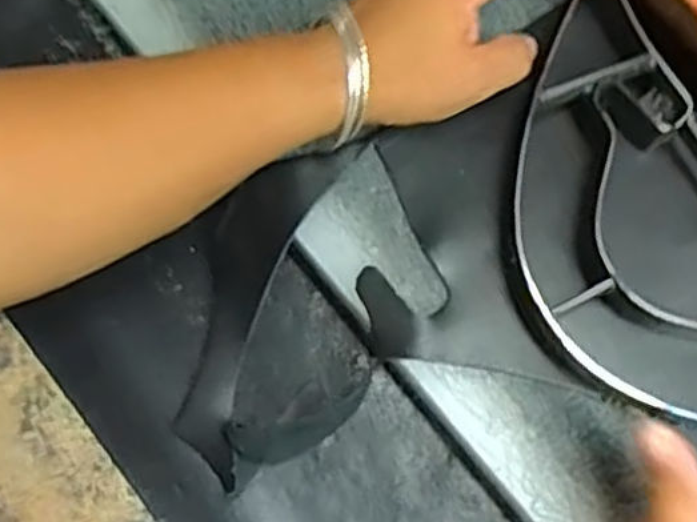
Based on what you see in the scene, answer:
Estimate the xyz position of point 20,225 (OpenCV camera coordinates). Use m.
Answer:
(-0.129, -0.014, 0.356)

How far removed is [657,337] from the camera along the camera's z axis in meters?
0.434

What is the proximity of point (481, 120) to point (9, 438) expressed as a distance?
285 mm

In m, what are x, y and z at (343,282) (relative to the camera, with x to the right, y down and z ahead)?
(-0.002, 0.011, 0.445)

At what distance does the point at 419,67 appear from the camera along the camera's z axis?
411mm

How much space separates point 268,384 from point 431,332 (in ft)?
0.296

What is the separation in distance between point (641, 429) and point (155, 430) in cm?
23.4

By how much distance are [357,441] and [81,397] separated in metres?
0.139

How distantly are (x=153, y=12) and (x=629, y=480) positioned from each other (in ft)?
1.127

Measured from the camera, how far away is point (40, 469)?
1.448ft

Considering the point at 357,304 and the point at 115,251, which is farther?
the point at 357,304

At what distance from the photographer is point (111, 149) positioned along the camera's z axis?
0.365 metres

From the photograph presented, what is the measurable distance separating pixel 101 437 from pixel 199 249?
110 mm

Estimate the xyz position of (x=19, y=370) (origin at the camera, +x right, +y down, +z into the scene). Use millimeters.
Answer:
(-166, 56, 454)

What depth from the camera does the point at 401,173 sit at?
1.498 feet

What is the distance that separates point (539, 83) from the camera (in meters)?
0.426

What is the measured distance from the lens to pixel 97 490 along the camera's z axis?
0.438 metres

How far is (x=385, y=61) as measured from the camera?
41.0cm

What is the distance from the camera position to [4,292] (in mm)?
368

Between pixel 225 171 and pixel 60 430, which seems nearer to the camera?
pixel 225 171

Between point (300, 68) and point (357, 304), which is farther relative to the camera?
point (357, 304)
